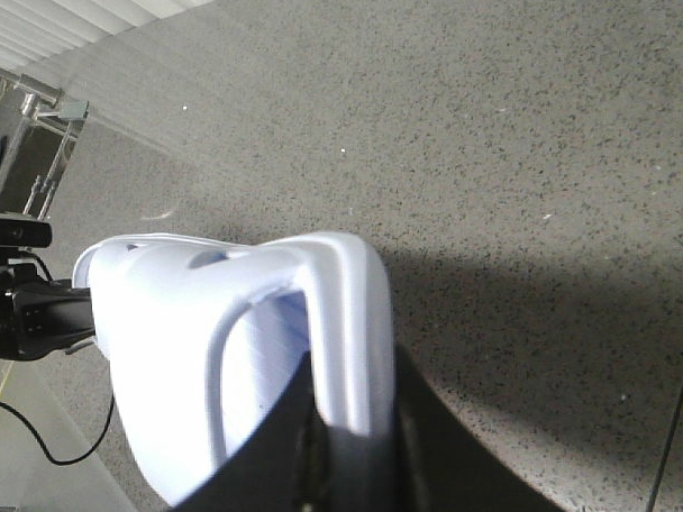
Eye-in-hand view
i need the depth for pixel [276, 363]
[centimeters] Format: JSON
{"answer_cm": 16.6}

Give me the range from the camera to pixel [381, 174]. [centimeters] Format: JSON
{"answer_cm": 46.7}

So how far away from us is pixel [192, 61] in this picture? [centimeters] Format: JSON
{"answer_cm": 83.5}

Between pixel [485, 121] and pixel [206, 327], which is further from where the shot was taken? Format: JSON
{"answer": "pixel [485, 121]"}

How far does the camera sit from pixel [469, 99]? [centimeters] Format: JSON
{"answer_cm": 42.6}

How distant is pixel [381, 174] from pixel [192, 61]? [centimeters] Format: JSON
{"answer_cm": 50.3}

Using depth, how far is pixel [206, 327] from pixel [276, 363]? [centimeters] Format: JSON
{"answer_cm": 3.0}

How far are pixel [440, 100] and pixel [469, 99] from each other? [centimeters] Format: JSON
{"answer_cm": 2.8}

